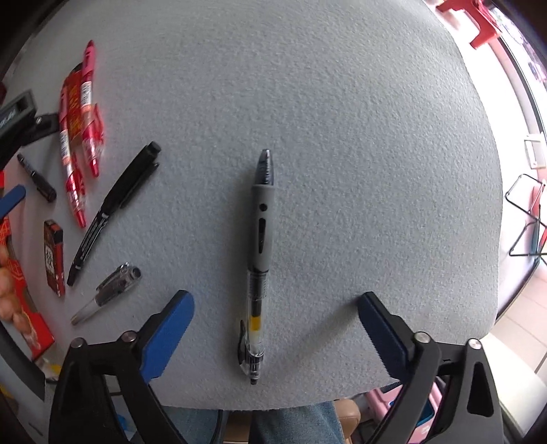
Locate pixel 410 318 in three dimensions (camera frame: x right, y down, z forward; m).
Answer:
(0.088, 0.055, 0.110)

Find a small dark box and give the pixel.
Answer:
[55,256]

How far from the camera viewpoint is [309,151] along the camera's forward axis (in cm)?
8.5

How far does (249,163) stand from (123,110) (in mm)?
81

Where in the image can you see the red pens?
(87, 119)

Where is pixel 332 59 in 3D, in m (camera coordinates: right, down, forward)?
(0.027, -0.085, 0.074)

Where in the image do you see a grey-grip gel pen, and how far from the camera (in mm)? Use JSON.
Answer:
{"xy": [260, 239], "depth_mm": 88}

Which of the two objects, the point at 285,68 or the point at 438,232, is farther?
the point at 438,232

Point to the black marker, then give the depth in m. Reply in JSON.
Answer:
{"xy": [113, 208], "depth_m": 0.087}

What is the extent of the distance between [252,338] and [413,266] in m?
0.10

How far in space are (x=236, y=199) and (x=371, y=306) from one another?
0.08 m

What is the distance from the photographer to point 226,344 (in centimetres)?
11.0

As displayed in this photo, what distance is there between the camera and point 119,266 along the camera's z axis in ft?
0.32

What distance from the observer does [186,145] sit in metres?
0.08

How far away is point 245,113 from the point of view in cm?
8.1

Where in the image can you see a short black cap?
(36, 177)

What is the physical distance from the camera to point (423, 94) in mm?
76

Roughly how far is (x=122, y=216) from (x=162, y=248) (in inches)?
1.20

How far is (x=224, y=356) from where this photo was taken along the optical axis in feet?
0.37

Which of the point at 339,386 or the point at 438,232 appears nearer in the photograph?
the point at 438,232

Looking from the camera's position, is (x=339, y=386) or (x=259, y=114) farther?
(x=339, y=386)

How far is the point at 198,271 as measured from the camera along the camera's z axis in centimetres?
9.8
